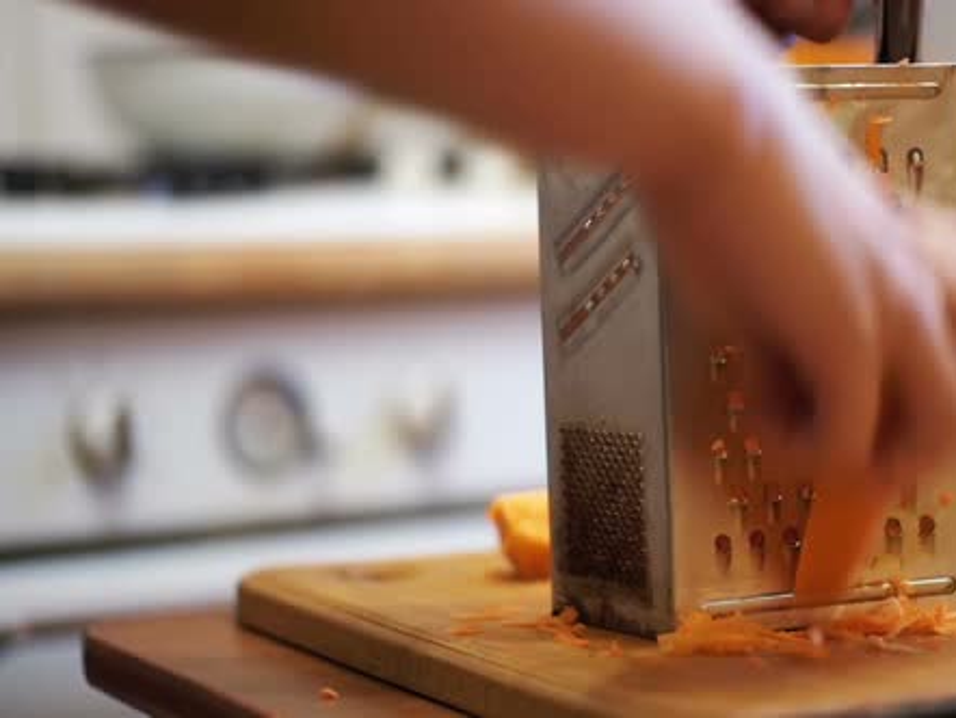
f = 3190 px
<question>Which sits closer to the camera, the white bowl or the pile of shredded carrot @ 766,641, in this frame?
[1] the pile of shredded carrot
[2] the white bowl</question>
<answer>[1] the pile of shredded carrot</answer>
<question>How long is the white bowl in actual size?
[1] 19.2 cm
[2] 8.9 cm</question>
<answer>[1] 19.2 cm</answer>
